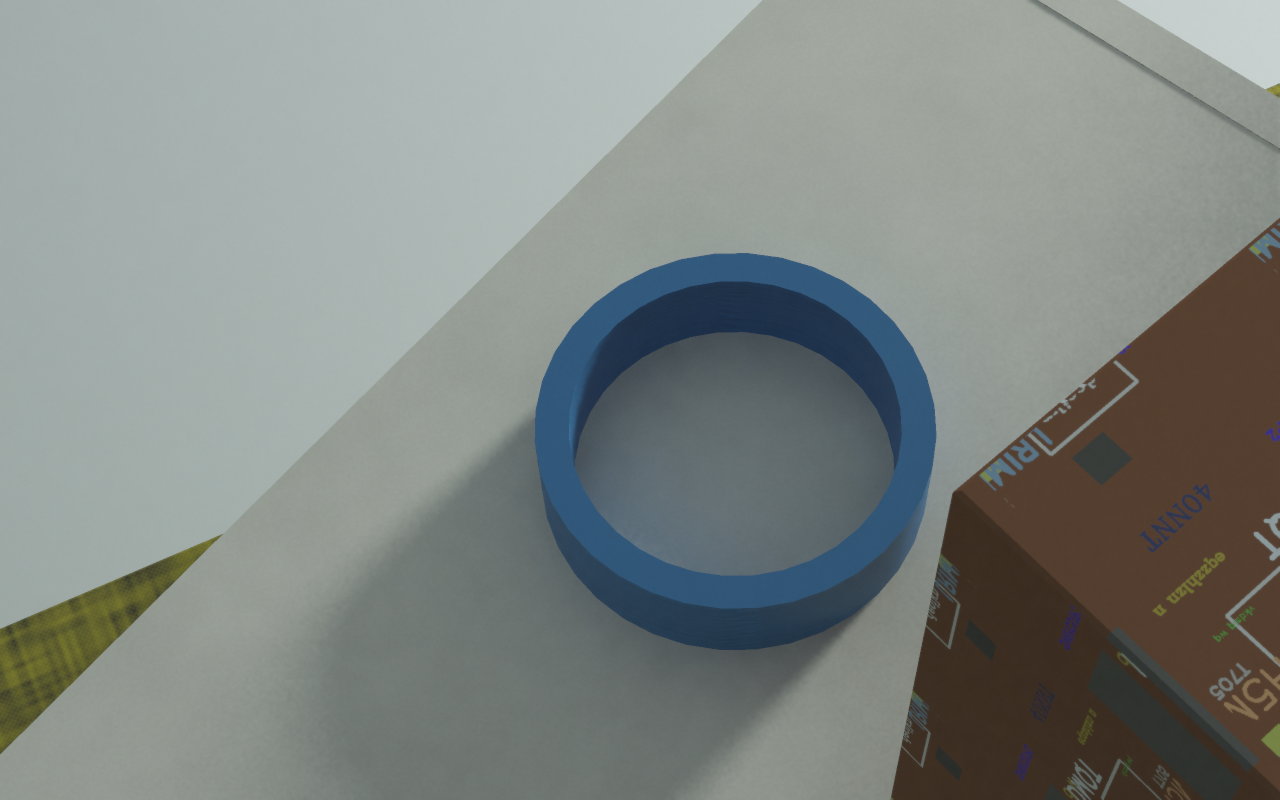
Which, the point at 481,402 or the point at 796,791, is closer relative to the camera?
the point at 796,791

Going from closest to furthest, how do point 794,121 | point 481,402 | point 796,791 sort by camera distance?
point 796,791
point 481,402
point 794,121

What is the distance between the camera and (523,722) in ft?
1.712

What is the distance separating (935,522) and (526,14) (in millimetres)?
1430

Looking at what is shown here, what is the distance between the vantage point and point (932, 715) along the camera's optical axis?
1.264ft

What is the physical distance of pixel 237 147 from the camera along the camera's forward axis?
1865 millimetres

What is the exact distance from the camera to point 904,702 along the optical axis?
521 mm

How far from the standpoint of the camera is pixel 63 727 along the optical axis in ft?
1.721

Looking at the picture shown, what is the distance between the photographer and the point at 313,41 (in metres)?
1.913

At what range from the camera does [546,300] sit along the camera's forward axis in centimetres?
57.4

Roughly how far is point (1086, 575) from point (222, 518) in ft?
4.741

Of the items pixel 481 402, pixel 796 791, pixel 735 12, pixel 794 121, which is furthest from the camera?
pixel 735 12

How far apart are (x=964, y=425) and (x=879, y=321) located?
0.116 feet

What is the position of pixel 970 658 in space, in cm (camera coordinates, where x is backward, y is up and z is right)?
(-35.4, -4.0, 5.1)

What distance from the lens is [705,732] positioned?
519 millimetres

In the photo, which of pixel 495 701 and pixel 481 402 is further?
pixel 481 402

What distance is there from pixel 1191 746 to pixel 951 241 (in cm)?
28.4

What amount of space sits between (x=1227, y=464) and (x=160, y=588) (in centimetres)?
64.3

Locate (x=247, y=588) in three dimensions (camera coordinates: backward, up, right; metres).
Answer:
(-0.539, -0.044, -0.091)

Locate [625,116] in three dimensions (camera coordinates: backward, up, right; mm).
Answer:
(-1868, 229, -12)

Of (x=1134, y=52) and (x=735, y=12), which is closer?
(x=1134, y=52)

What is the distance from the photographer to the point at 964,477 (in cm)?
54.7

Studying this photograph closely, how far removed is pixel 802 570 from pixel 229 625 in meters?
0.134
